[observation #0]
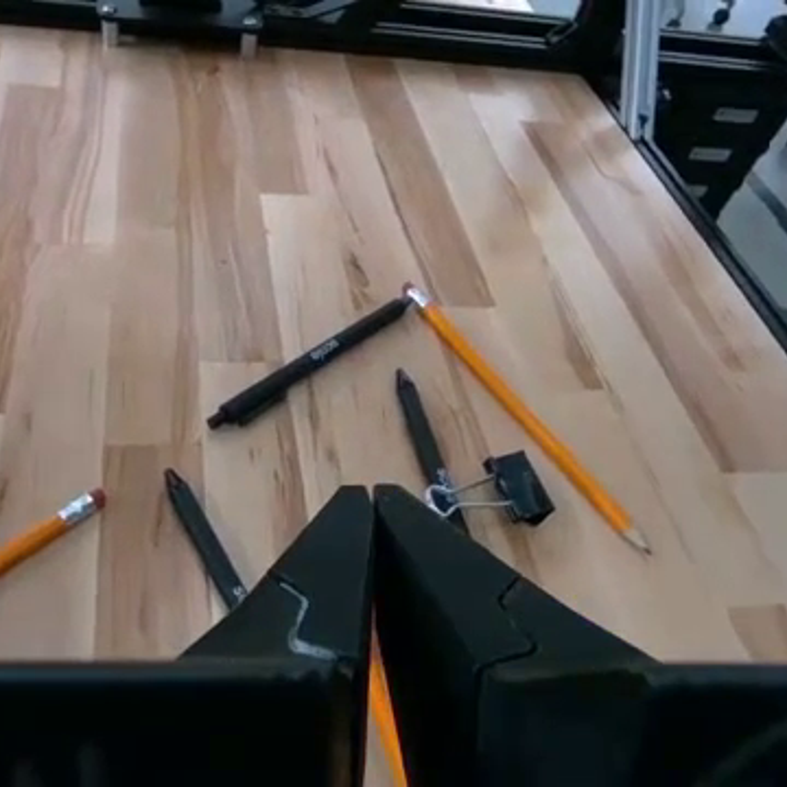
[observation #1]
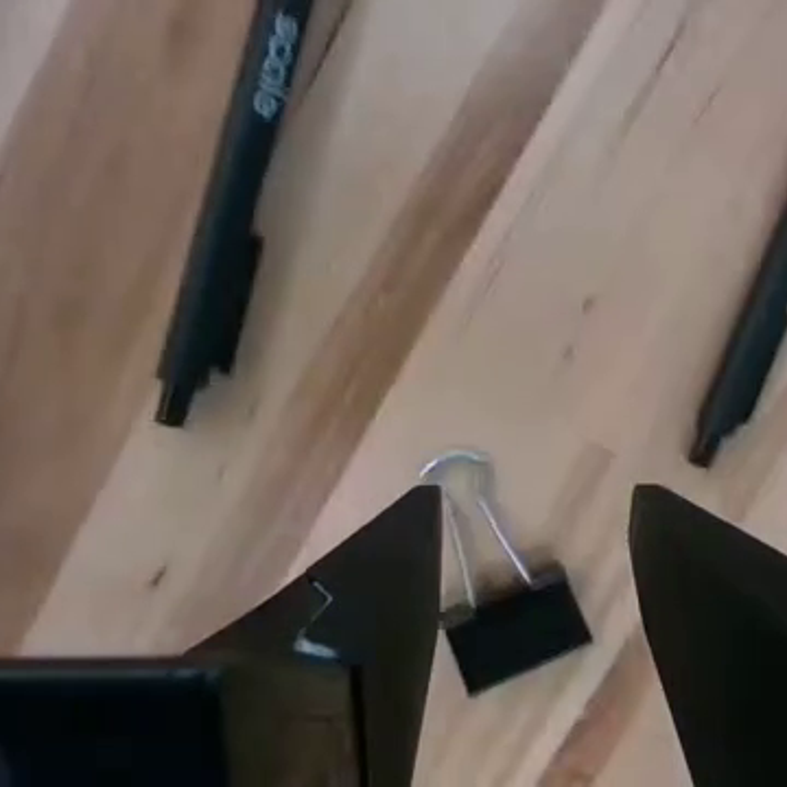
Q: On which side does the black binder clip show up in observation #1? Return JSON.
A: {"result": "right"}
